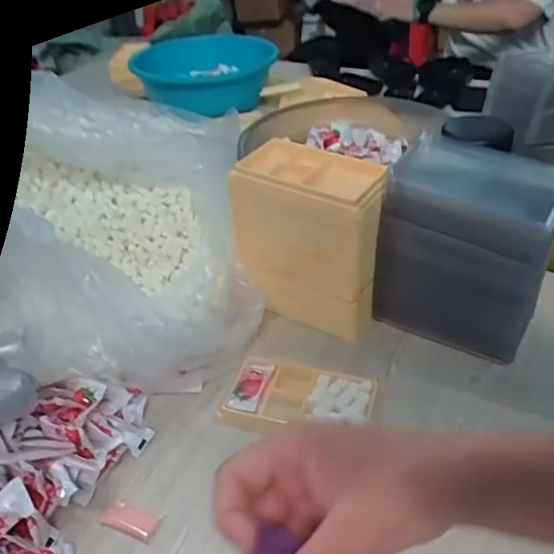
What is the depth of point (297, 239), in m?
0.523
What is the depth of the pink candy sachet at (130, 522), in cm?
42.1
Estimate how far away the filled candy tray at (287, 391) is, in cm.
49.5
